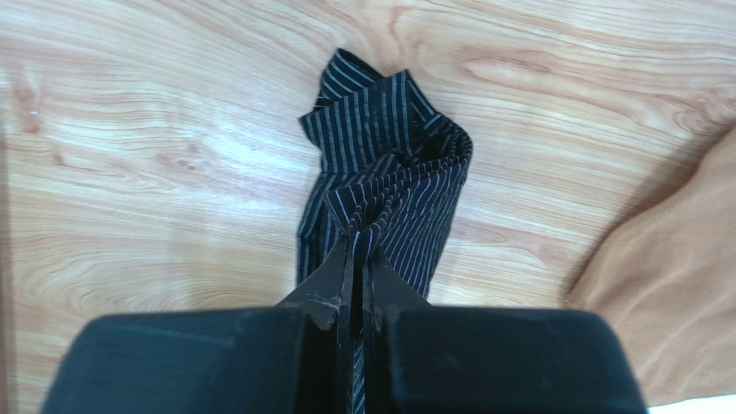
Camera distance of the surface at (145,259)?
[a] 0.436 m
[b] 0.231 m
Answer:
b
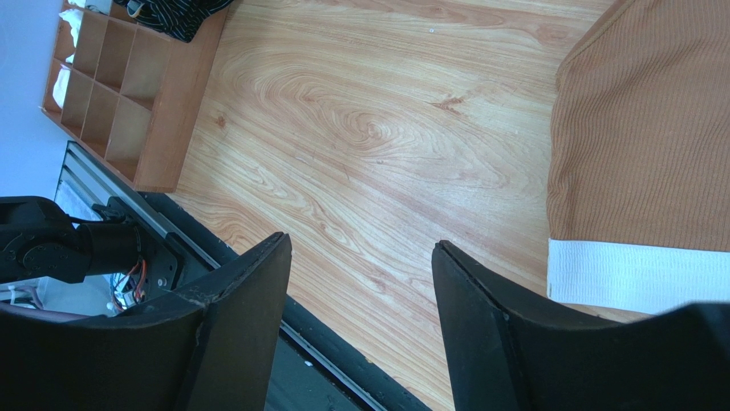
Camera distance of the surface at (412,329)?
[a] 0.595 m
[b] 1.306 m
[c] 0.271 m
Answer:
c
